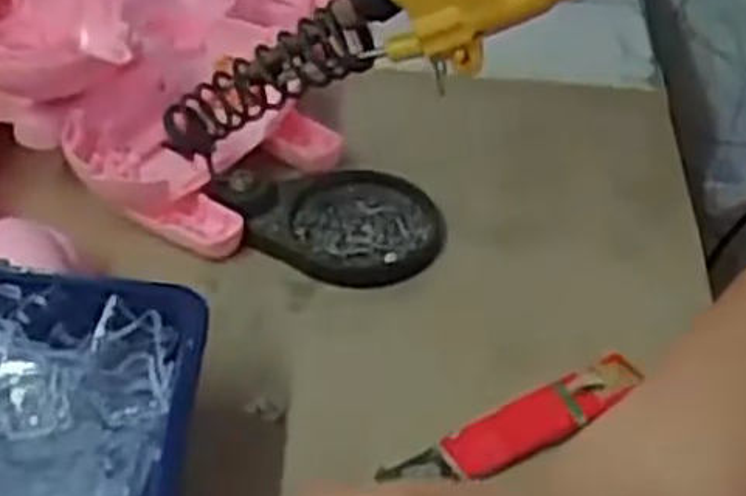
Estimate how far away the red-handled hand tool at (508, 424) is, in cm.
39.7
